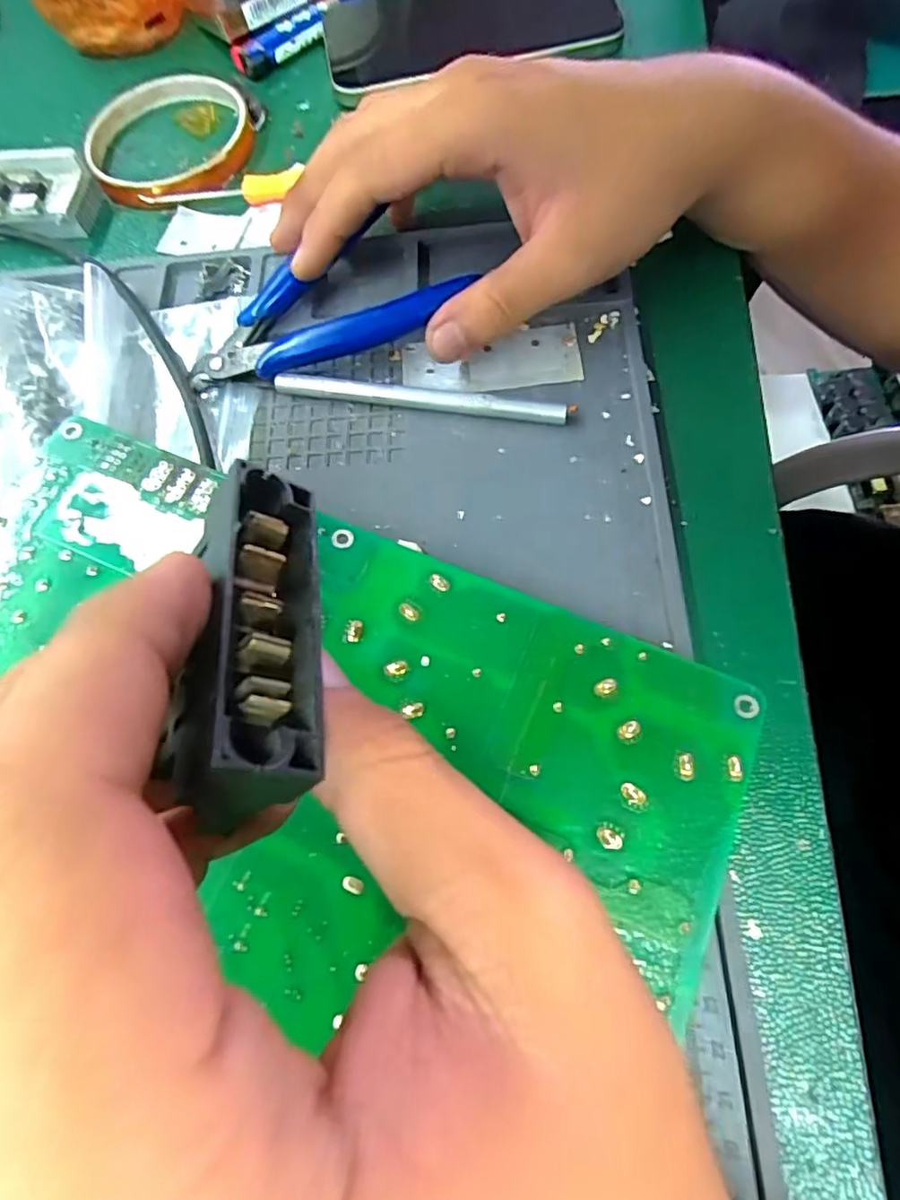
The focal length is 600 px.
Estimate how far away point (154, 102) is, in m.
0.287
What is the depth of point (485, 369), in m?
0.232
